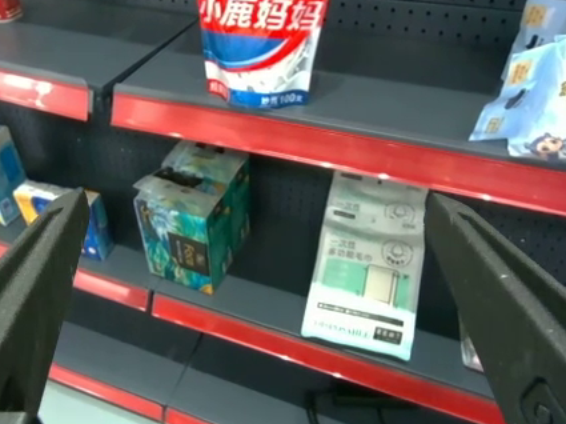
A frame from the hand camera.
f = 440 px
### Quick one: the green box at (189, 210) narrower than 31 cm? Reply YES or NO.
YES

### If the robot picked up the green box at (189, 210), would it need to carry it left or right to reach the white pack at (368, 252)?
right

